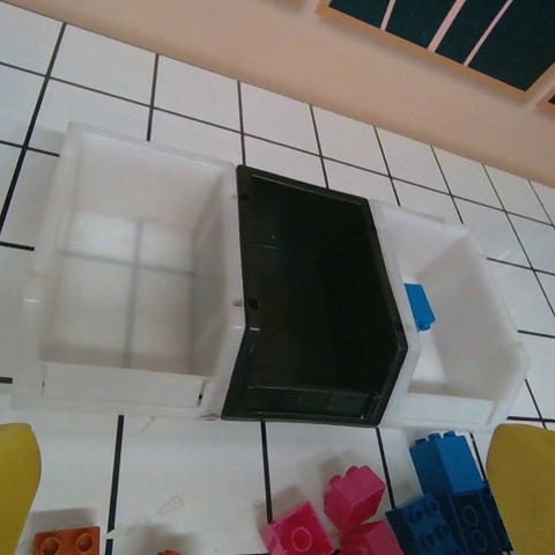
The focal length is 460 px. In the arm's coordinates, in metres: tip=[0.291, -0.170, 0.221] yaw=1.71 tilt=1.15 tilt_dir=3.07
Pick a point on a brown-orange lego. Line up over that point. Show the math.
Brown-orange lego: pixel (68, 538)
Going straight down, the gripper lands at: (101, 552)
Error right in the picture ~ -0.020 m
Error up in the picture ~ 0.003 m
Picture right, in the arm's axes = (cos(yaw), sin(yaw)) = (cos(1.71), sin(1.71)) = (-0.139, 0.990)
Picture up, in the arm's axes = (-sin(yaw), cos(yaw)) = (-0.990, -0.139)
Move = error right * picture right + error up * picture up = -0.020 * (-0.139, 0.990) + 0.003 * (-0.990, -0.139) = (0.000, -0.020) m
Goal = tip + move = (0.291, -0.170) + (0.000, -0.020) = (0.291, -0.190) m
Length of the move = sqrt(0.000**2 + (-0.020)**2) = 0.02000 m
Lined up before the move (within 0.02 m)? 0.02000 >= 0.02, so no
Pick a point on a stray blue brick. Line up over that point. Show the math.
Stray blue brick: pixel (423, 315)
Going straight down, the gripper lands at: (101, 552)
Error right in the picture ~ 0.237 m
Error up in the picture ~ 0.190 m
Picture right, in the arm's axes = (cos(yaw), sin(yaw)) = (cos(1.71), sin(1.71)) = (-0.139, 0.990)
Picture up, in the arm's axes = (-sin(yaw), cos(yaw)) = (-0.990, -0.139)
Move = error right * picture right + error up * picture up = 0.237 * (-0.139, 0.990) + 0.190 * (-0.990, -0.139) = (-0.221, 0.208) m
Goal = tip + move = (0.291, -0.170) + (-0.221, 0.208) = (0.070, 0.038) m
Length of the move = sqrt((-0.221)**2 + 0.208**2) = 0.303 m
Lined up before the move (within 0.02 m)? 0.303 >= 0.02, so no
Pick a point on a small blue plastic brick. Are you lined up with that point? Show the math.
Small blue plastic brick: pixel (446, 468)
Going straight down, the gripper lands at: (101, 552)
Error right in the picture ~ 0.230 m
Error up in the picture ~ 0.060 m
Picture right, in the arm's axes = (cos(yaw), sin(yaw)) = (cos(1.71), sin(1.71)) = (-0.139, 0.990)
Picture up, in the arm's axes = (-sin(yaw), cos(yaw)) = (-0.990, -0.139)
Move = error right * picture right + error up * picture up = 0.230 * (-0.139, 0.990) + 0.060 * (-0.990, -0.139) = (-0.091, 0.219) m
Goal = tip + move = (0.291, -0.170) + (-0.091, 0.219) = (0.200, 0.049) m
Length of the move = sqrt((-0.091)**2 + 0.219**2) = 0.237 m
Lined up (within 0.02 m)? 0.237 >= 0.02, so no
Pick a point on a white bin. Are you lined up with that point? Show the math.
White bin: pixel (135, 318)
Going straight down, the gripper lands at: (101, 552)
Error right in the picture ~ -0.005 m (as if seen from straight overhead; perspective puts the point's pixel right of the landing spot)
Error up in the picture ~ 0.147 m
Picture right, in the arm's axes = (cos(yaw), sin(yaw)) = (cos(1.71), sin(1.71)) = (-0.139, 0.990)
Picture up, in the arm's axes = (-sin(yaw), cos(yaw)) = (-0.990, -0.139)
Move = error right * picture right + error up * picture up = -0.005 * (-0.139, 0.990) + 0.147 * (-0.990, -0.139) = (-0.145, -0.025) m
Goal = tip + move = (0.291, -0.170) + (-0.145, -0.025) = (0.146, -0.195) m
Length of the move = sqrt((-0.145)**2 + (-0.025)**2) = 0.147 m
Lined up (within 0.02 m)? 0.147 >= 0.02, so no
